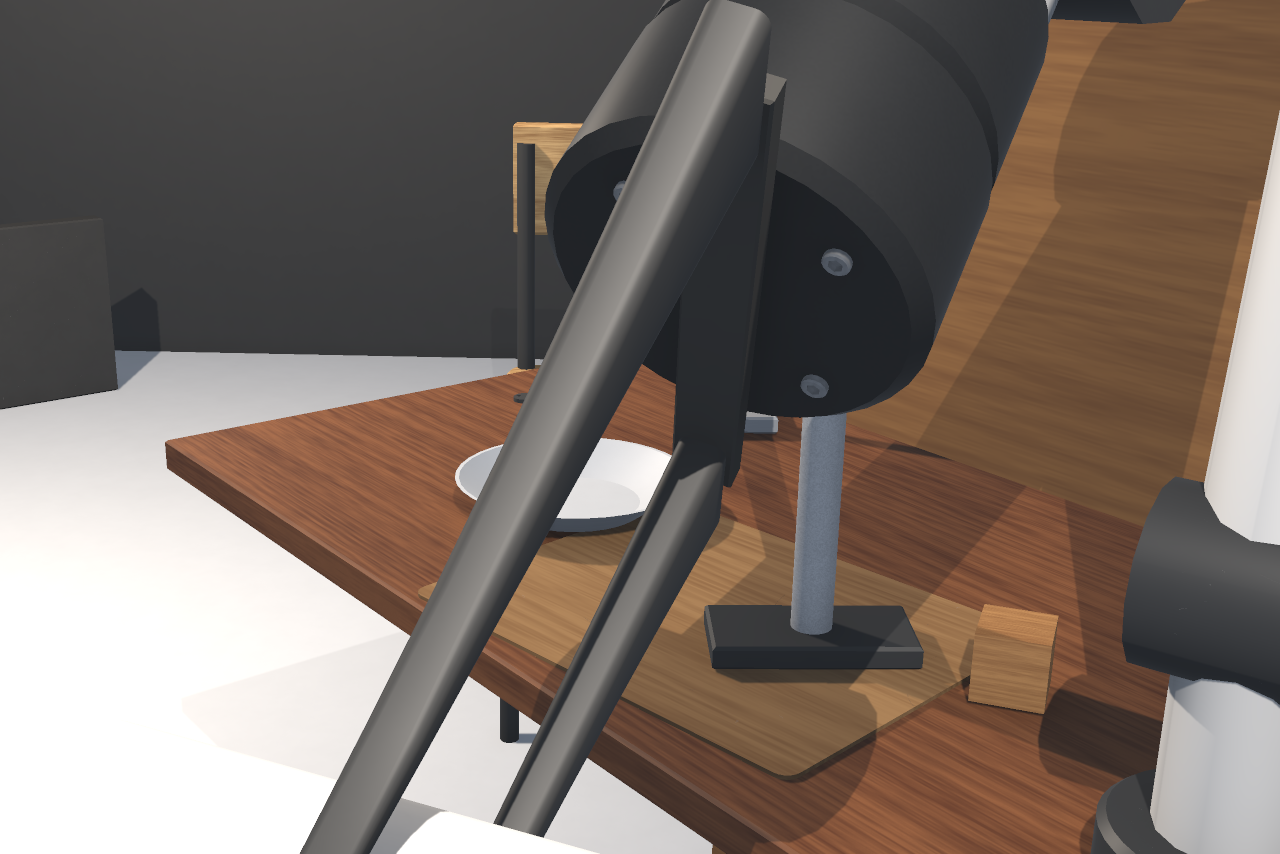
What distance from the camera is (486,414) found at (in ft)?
4.50

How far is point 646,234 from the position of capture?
195mm

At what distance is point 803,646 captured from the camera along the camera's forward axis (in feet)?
2.96

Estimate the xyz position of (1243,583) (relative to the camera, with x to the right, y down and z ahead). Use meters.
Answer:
(0.248, 0.064, 0.626)

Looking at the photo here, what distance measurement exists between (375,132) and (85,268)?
2.676ft

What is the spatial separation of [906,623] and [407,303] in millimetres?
3335

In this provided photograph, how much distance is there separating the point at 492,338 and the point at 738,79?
4.00 metres

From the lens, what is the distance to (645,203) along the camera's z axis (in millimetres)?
196

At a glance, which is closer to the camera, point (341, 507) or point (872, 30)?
point (872, 30)

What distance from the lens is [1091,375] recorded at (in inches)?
52.61

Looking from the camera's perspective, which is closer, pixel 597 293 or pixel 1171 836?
pixel 597 293

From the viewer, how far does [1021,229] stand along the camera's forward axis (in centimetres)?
136.6

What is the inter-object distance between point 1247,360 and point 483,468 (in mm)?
657

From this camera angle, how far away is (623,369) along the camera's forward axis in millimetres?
196

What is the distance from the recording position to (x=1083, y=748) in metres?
0.83

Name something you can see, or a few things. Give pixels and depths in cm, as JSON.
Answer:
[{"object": "cube", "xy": [1013, 658], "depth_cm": 85.9}]

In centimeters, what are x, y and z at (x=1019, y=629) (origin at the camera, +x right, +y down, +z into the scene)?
(21.6, 11.6, 86.8)

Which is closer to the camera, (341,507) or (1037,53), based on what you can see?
(1037,53)
